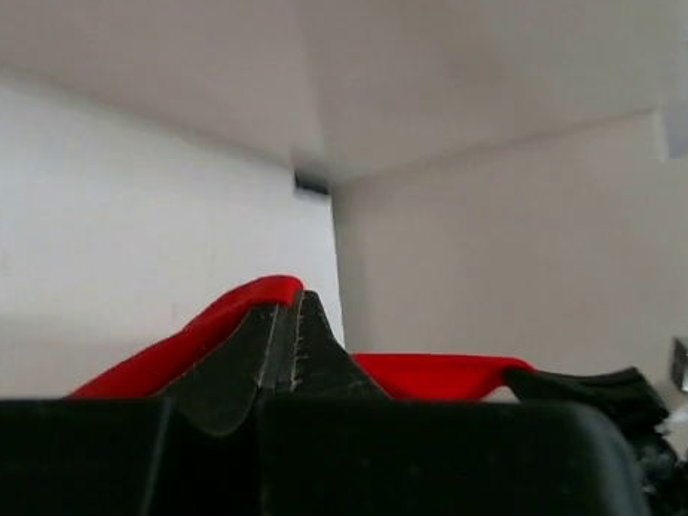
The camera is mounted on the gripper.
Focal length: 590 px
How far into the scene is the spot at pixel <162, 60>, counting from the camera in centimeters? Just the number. 51.9
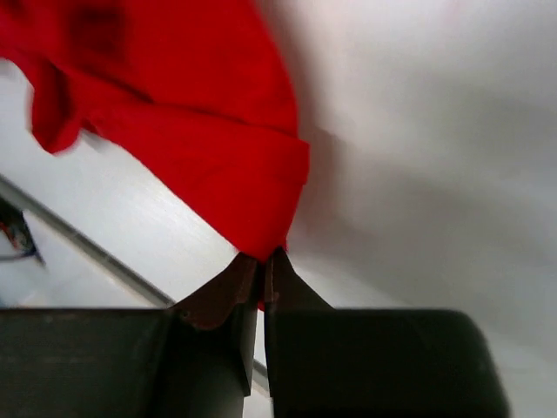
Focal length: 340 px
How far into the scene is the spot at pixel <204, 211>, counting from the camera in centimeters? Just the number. 15.3
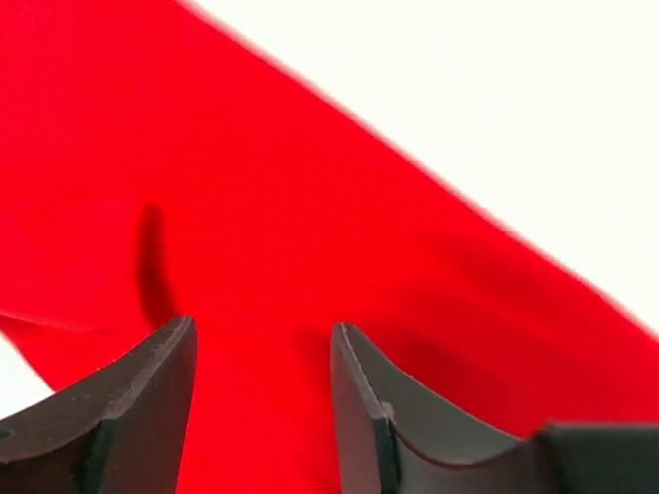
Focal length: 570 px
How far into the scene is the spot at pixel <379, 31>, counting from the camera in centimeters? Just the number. 22.6
